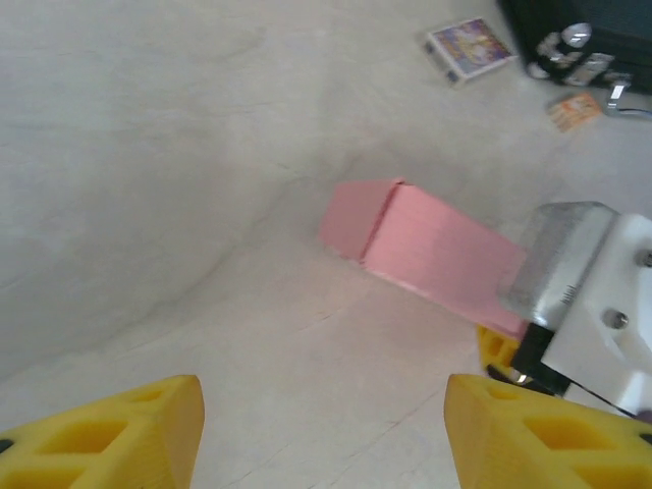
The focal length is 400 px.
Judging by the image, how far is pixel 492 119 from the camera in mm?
393

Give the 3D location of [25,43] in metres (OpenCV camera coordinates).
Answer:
(-0.202, -0.139, 0.272)

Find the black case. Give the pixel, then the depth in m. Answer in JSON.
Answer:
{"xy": [601, 24], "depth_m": 0.390}

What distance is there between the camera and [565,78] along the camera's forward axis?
43.2 cm

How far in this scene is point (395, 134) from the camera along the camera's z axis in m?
0.345

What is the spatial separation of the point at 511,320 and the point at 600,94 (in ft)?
1.354

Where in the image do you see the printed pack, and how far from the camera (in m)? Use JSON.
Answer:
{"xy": [469, 48], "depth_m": 0.394}

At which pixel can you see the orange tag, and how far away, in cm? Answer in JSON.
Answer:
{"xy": [576, 111], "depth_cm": 41.8}

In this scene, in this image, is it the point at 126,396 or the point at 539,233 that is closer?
the point at 126,396

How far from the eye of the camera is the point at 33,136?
250 mm

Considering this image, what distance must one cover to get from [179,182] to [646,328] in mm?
253

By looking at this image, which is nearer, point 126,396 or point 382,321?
point 126,396

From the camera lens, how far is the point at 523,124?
15.94 inches

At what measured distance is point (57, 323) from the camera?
21.7 centimetres

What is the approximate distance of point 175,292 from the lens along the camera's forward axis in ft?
0.794

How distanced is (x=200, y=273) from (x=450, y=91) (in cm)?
29.8

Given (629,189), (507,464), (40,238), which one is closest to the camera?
(507,464)

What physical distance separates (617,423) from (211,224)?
0.237m

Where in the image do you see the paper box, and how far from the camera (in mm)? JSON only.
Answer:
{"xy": [408, 246], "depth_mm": 180}

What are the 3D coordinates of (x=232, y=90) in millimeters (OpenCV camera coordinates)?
(-68, -121, 310)

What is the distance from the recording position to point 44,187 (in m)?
0.241
